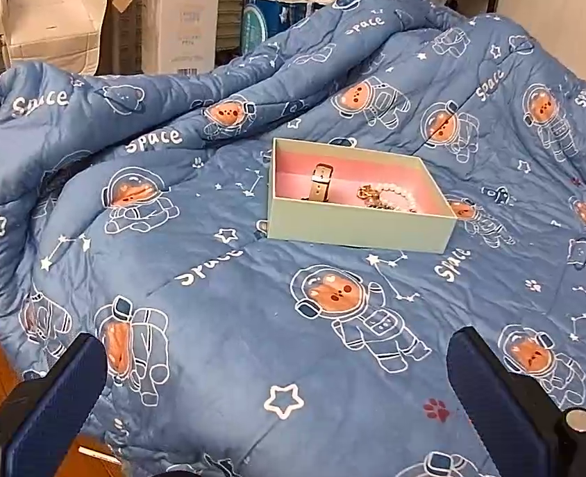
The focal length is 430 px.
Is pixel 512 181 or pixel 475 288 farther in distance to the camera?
pixel 512 181

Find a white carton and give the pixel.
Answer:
(185, 7)

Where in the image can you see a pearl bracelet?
(400, 195)

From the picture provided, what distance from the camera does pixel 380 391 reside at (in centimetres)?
29.3

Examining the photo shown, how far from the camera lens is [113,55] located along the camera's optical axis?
4.277ft

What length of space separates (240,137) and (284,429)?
44.0 centimetres

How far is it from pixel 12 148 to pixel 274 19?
57.3 cm

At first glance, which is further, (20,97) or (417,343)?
(20,97)

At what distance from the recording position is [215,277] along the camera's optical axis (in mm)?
365

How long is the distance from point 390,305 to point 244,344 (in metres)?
0.14

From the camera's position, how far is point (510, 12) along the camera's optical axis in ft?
4.24

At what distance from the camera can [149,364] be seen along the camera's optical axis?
31.1 centimetres

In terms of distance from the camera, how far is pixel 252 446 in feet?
0.85

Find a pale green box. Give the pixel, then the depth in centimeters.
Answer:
[355, 231], 43.3 centimeters

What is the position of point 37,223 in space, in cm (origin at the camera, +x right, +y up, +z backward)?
(-28.4, 1.3, -41.5)

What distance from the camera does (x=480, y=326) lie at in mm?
371

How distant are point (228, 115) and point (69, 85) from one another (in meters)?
0.22

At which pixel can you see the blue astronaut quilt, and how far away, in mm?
[348, 312], 359 mm

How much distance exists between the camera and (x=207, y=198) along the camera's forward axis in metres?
0.47

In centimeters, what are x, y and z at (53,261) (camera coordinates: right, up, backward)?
(-23.8, -2.6, -37.7)

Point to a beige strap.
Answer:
(320,182)

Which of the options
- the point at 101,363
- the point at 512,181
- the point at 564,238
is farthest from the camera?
the point at 512,181
